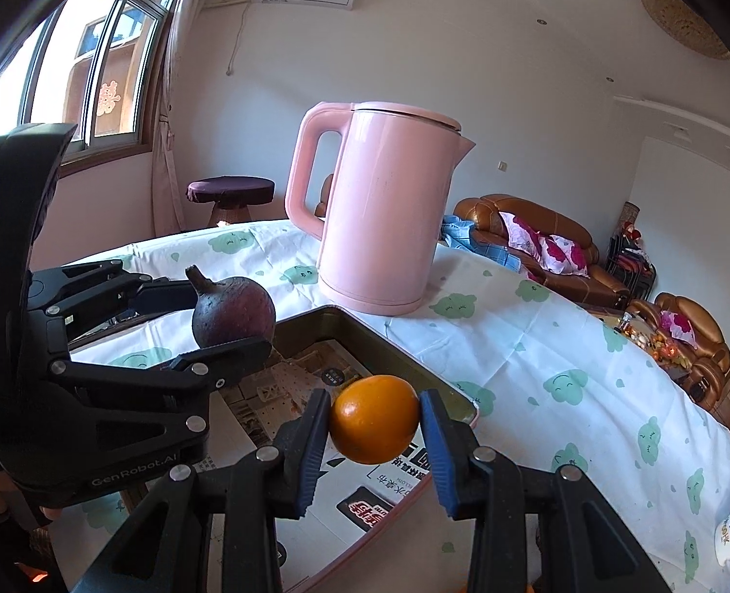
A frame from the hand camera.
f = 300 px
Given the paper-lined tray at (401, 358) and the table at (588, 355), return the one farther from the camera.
table

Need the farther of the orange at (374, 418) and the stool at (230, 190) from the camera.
stool

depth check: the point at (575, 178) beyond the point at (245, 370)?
yes

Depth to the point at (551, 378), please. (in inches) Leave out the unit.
11.1

